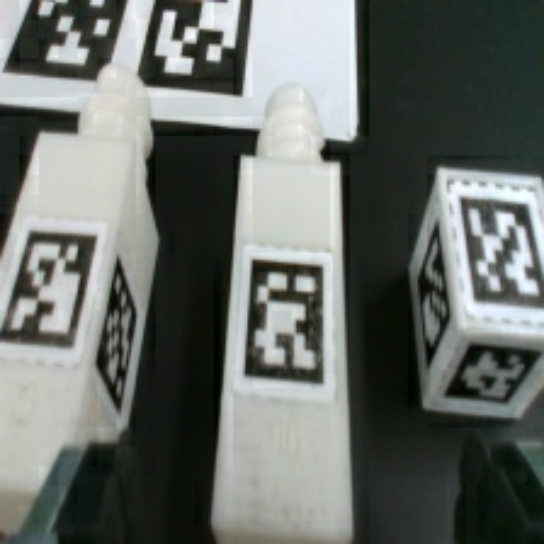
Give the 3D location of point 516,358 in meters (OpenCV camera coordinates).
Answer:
(0.064, 0.014, 0.102)

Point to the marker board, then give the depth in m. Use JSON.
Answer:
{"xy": [171, 49], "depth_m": 0.177}

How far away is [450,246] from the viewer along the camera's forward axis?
10.6cm

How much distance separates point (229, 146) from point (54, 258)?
0.238 feet

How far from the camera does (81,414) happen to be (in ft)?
0.301

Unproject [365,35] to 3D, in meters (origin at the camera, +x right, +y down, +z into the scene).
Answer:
(0.042, -0.061, 0.181)

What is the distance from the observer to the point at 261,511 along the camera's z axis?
3.20 inches

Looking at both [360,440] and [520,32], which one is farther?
[520,32]

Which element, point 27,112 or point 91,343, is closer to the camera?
point 91,343

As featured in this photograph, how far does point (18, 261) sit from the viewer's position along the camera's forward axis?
104 mm

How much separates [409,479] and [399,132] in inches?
3.24

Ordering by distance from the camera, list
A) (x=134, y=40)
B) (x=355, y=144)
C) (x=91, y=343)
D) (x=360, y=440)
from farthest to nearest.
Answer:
1. (x=134, y=40)
2. (x=355, y=144)
3. (x=360, y=440)
4. (x=91, y=343)

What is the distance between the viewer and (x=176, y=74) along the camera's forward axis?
17.2cm

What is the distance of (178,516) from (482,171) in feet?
0.438

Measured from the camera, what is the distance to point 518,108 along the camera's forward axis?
0.165 m

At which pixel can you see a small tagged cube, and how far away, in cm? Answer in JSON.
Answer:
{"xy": [486, 280], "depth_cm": 10.2}

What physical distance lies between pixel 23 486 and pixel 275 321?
2.37 inches

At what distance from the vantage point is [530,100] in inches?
6.55

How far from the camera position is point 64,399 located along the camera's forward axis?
0.299 feet
